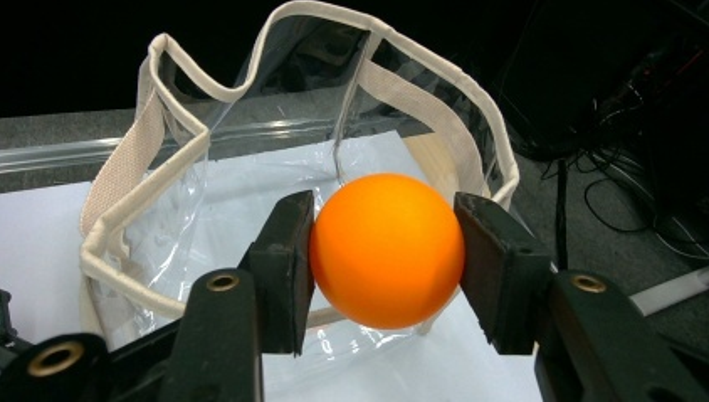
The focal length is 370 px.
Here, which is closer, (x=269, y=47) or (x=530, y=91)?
(x=269, y=47)

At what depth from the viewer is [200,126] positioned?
0.19m

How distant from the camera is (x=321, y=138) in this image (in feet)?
1.56

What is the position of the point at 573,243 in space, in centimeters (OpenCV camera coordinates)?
(78.9, 15.2, 131.0)

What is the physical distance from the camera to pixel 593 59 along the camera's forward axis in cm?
124.7

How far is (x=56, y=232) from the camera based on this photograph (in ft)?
1.12

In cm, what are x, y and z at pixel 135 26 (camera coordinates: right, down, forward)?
(-63.2, -50.4, 104.1)

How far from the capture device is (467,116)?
0.908ft

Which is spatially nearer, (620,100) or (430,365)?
(430,365)

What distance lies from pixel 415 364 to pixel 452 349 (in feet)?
0.14

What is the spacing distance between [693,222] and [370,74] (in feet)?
5.75

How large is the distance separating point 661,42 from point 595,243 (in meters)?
0.78

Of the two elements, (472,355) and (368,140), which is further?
(368,140)

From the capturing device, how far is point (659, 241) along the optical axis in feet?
4.56

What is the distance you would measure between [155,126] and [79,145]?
1176 mm

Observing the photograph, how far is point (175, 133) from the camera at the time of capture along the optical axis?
0.23m

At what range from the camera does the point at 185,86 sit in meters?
0.25
